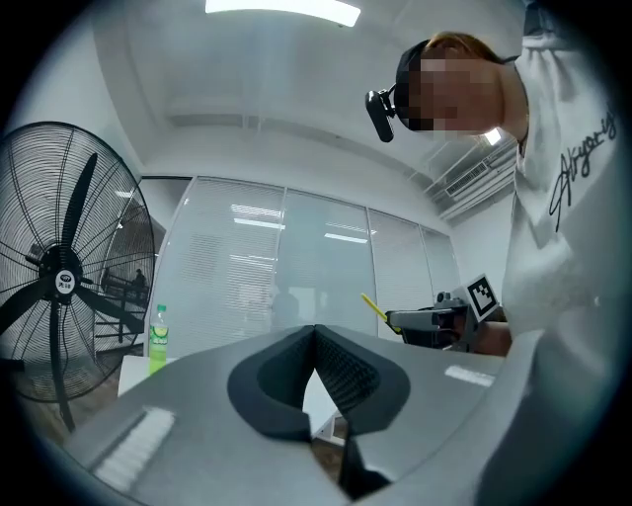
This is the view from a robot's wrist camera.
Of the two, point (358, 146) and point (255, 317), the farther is point (358, 146).
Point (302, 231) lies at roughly 1.54 metres from the camera.
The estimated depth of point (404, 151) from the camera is 2.01 metres.
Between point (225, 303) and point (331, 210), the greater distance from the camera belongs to point (331, 210).
